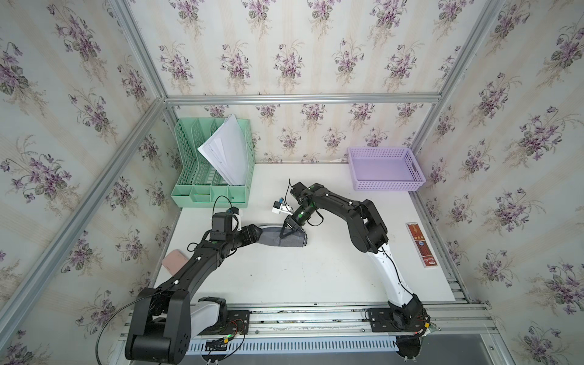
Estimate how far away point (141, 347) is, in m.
0.40
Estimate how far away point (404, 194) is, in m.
1.10
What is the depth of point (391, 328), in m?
0.73
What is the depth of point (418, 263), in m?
0.89
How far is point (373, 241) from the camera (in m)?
0.62
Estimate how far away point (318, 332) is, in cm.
73.4
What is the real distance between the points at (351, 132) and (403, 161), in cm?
35.3
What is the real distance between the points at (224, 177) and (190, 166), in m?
0.28
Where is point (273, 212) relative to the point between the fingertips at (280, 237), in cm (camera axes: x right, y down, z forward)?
-2.7, -10.0, -0.6
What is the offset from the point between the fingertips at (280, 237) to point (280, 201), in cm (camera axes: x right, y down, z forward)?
0.0, -14.4, 0.1
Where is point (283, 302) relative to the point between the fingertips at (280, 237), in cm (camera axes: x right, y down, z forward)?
1.7, 20.9, -11.1
